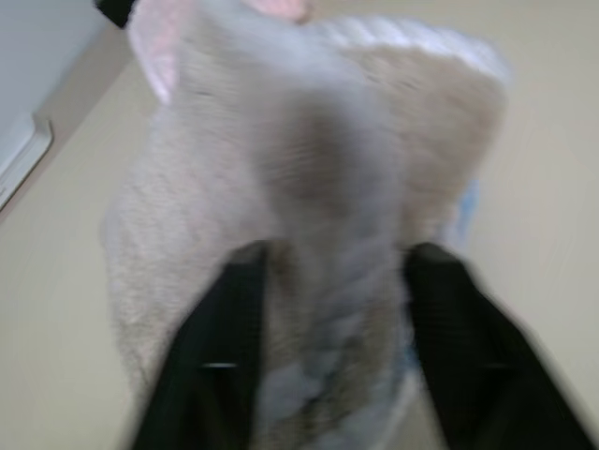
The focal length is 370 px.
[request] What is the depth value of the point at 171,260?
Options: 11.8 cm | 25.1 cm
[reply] 11.8 cm
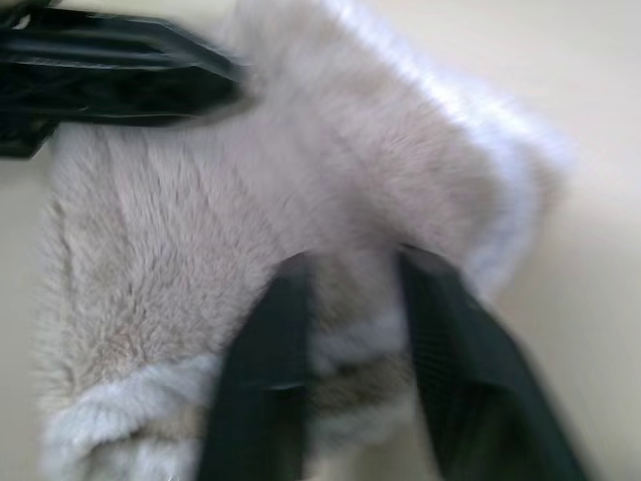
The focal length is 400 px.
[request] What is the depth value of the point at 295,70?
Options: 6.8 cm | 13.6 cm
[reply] 13.6 cm
